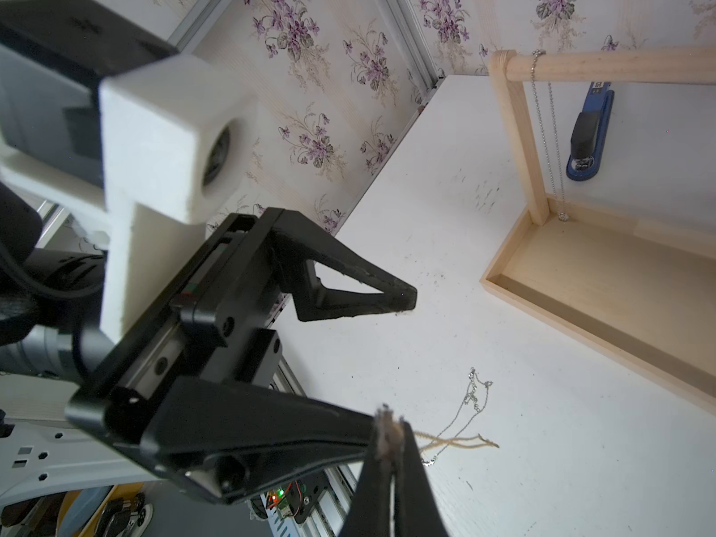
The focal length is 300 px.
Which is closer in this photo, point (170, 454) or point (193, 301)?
point (170, 454)

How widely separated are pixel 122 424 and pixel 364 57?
750mm

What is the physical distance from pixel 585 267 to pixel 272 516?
1.889 feet

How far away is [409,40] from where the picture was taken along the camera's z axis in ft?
2.23

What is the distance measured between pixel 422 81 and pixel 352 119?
21.7 cm

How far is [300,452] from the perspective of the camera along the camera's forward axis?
0.407 ft

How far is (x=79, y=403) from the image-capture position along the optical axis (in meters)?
0.10

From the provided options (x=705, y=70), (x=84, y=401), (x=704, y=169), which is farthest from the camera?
(x=704, y=169)

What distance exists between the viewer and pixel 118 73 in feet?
0.22

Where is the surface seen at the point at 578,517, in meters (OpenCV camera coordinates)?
(0.223, 0.234, 0.283)

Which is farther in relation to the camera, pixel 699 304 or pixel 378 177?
pixel 378 177

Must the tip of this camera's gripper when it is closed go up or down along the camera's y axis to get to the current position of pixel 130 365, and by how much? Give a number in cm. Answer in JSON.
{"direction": "up", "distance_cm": 2.0}

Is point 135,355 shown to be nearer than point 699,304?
Yes

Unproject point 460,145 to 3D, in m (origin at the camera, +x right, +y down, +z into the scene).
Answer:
(0.208, -0.230, 0.583)

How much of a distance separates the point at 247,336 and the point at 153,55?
10.6 cm

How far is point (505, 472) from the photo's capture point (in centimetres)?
33.5

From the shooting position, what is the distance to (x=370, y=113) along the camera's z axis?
72.5cm

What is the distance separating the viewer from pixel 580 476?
294mm

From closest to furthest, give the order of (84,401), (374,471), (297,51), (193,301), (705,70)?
(374,471)
(84,401)
(193,301)
(705,70)
(297,51)

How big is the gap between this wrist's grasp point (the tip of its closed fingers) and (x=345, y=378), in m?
0.45

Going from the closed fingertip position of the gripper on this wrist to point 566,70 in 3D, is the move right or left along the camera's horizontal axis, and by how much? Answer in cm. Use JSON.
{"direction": "right", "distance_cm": 15.1}

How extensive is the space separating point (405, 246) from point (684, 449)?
0.42 m

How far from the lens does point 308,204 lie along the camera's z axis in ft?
2.40

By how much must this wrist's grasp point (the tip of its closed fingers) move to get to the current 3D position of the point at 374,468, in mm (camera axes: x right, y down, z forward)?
(-6, -4, -20)

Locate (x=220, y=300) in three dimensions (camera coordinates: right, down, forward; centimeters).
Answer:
(-5.1, 1.1, 12.0)

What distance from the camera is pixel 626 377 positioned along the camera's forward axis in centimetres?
30.1

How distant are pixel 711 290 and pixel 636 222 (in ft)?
0.32
